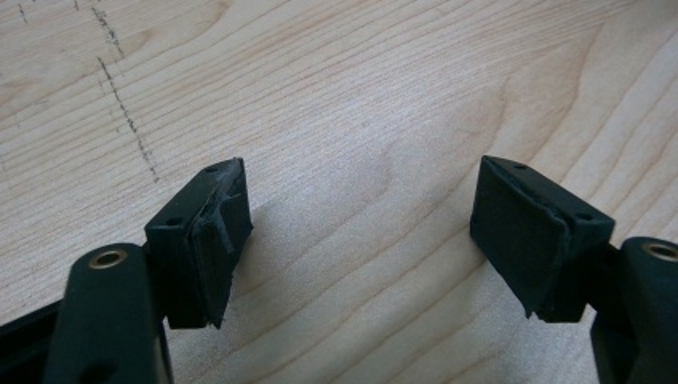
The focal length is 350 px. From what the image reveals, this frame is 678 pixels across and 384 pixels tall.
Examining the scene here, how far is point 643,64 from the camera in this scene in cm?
13.7

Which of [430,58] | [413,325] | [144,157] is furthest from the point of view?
[430,58]

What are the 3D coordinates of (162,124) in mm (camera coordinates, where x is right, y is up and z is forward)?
(-62, 24, 122)

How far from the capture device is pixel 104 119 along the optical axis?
12.2 cm

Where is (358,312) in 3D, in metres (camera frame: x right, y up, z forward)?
(0.005, -0.033, 0.095)

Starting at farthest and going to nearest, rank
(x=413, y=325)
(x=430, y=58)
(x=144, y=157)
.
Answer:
(x=430, y=58) > (x=144, y=157) > (x=413, y=325)

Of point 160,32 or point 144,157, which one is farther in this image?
point 160,32

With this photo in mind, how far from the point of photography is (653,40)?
143 millimetres

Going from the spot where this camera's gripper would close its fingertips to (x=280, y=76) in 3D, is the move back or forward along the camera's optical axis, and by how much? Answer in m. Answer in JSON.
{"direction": "forward", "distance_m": 0.024}

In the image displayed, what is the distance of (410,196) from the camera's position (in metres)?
0.111

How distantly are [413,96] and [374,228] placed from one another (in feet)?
0.177

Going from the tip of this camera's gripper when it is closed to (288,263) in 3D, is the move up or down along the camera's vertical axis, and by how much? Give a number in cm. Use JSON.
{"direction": "down", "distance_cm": 2.5}

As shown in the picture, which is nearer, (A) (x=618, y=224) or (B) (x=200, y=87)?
(A) (x=618, y=224)

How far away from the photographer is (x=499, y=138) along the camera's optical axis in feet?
0.397

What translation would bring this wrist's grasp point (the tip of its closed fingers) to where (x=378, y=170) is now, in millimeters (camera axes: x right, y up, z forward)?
(8, 3, 7)

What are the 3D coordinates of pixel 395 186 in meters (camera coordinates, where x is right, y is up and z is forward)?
(0.018, 0.002, 0.112)

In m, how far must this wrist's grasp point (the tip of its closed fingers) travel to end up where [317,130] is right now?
0.025

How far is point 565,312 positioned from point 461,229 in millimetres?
40

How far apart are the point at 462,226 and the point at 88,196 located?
0.386ft

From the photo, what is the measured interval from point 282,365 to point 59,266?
0.232 ft

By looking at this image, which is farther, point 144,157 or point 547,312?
point 144,157

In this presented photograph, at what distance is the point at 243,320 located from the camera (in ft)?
0.308

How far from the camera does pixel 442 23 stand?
146mm

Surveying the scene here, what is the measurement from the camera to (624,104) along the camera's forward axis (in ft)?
0.421

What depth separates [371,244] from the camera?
10.4 cm

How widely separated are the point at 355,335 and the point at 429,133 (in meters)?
0.071

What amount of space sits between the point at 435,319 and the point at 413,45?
10.4 centimetres
